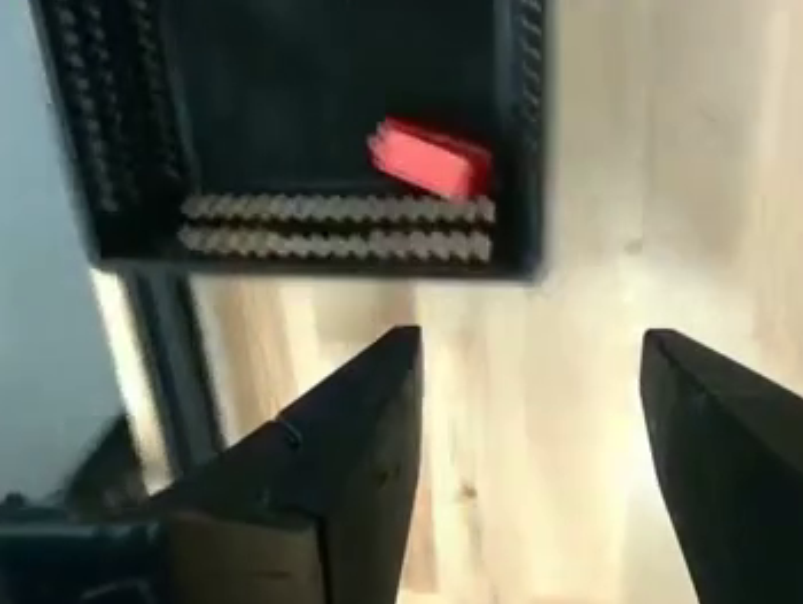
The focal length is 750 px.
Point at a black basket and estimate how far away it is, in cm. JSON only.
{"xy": [255, 31], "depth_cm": 26.3}
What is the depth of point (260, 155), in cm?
28.1
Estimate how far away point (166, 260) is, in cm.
24.5
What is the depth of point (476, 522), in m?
0.344
